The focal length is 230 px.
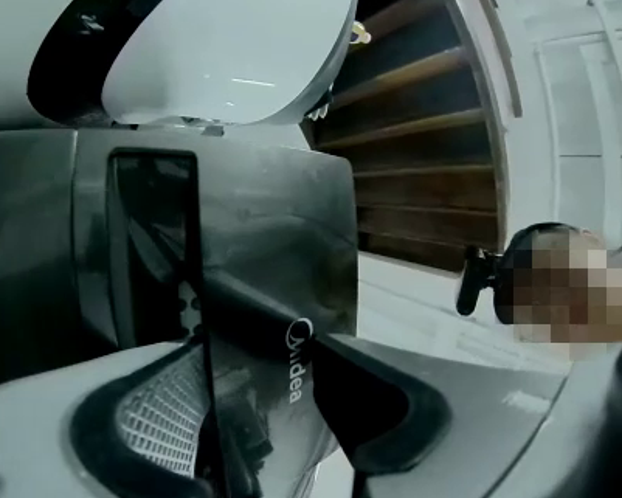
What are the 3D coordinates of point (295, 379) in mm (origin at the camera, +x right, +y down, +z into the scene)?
(-5, 61, 105)

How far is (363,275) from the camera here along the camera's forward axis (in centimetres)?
213.3

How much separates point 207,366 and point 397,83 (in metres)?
1.441

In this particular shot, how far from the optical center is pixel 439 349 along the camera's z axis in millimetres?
1634

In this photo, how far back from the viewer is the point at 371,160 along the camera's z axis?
1.565 m

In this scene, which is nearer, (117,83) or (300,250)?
(300,250)

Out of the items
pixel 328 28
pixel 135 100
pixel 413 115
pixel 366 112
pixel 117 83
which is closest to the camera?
pixel 117 83

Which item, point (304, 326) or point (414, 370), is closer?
point (414, 370)

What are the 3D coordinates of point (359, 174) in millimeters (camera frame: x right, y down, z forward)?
(363, -537, 1690)

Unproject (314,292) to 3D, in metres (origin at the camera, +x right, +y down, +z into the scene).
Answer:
(0.002, 0.019, 0.106)

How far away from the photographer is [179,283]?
8.1cm

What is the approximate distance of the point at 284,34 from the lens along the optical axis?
0.248m

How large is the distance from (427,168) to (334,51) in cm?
117.3

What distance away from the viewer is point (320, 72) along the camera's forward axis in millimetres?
313

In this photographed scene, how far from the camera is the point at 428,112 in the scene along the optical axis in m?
1.051

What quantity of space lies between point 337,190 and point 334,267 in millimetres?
36

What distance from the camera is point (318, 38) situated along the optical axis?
0.272 meters

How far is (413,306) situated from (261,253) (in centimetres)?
192.2

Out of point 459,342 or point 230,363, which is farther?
point 459,342

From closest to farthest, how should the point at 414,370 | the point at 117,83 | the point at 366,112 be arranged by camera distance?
the point at 414,370 < the point at 117,83 < the point at 366,112

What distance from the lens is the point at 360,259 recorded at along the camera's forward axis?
2.134 meters

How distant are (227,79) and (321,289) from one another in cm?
33.0

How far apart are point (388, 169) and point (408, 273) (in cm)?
78.9
